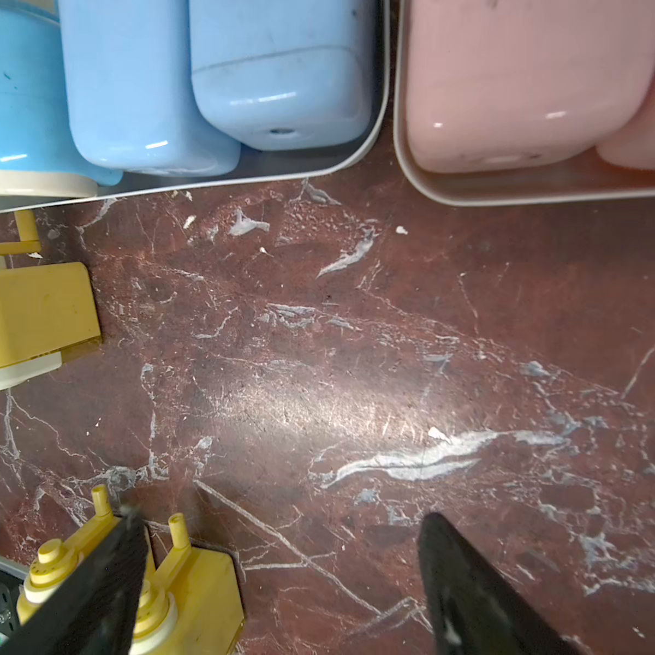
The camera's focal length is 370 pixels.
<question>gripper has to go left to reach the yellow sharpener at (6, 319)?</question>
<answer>yes</answer>
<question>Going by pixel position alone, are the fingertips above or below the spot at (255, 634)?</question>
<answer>above</answer>
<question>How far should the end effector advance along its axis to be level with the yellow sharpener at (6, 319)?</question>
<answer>126 mm</answer>
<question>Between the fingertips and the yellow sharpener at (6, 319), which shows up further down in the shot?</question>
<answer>the fingertips</answer>
